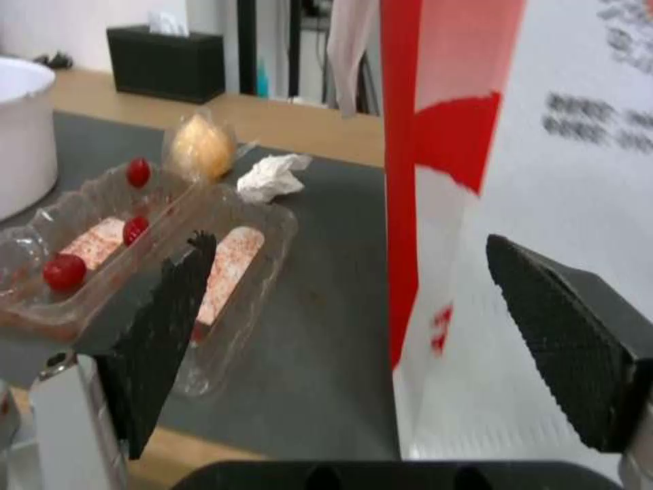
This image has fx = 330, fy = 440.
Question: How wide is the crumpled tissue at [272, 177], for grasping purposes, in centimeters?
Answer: 5.2 cm.

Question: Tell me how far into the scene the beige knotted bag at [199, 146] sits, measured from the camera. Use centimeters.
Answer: 42.2 cm.

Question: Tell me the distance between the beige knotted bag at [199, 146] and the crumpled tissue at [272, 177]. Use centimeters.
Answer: 10.2 cm.

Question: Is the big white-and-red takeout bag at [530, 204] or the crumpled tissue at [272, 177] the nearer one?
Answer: The big white-and-red takeout bag.

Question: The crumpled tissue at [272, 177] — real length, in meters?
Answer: 0.099 m.

